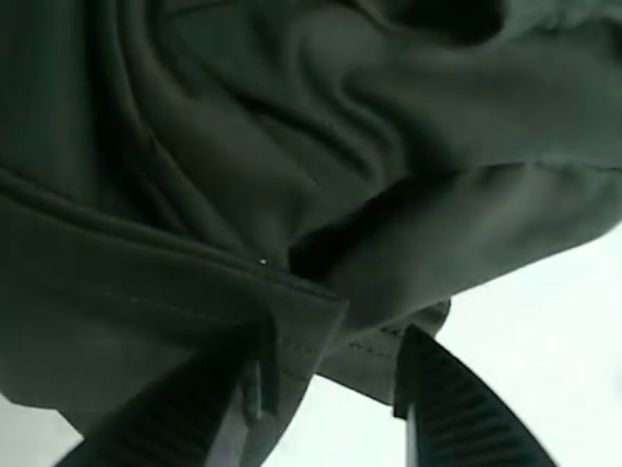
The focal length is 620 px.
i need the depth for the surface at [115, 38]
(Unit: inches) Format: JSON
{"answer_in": 4.4}

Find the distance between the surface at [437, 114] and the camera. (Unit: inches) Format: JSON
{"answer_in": 4.5}

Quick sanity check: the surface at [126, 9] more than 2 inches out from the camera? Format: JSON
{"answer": true}

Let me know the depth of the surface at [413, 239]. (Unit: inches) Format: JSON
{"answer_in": 4.7}

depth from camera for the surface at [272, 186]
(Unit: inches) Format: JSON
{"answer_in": 4.7}

